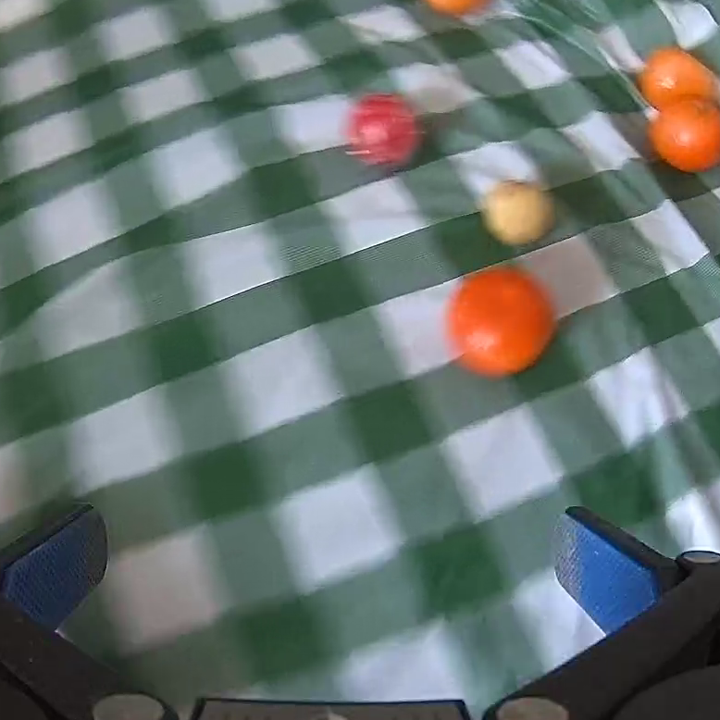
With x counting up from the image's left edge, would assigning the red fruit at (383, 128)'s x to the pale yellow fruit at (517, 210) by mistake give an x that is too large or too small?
too small
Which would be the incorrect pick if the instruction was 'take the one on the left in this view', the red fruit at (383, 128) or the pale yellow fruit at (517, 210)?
the pale yellow fruit
